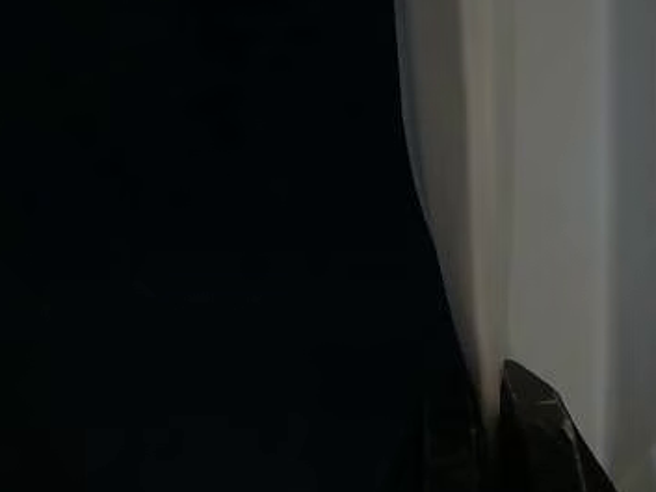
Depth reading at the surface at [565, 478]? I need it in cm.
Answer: About 7.7 cm.
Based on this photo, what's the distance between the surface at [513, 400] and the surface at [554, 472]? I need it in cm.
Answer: About 1.0 cm.
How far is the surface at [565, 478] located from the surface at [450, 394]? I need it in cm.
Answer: About 1.6 cm.
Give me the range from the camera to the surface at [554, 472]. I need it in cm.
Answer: About 7.7 cm.
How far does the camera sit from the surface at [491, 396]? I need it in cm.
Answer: About 9.8 cm.
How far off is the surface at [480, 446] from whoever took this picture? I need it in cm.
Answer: About 8.1 cm.
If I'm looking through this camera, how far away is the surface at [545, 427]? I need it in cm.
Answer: About 8.2 cm.
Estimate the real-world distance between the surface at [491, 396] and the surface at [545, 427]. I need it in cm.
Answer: About 1.6 cm.
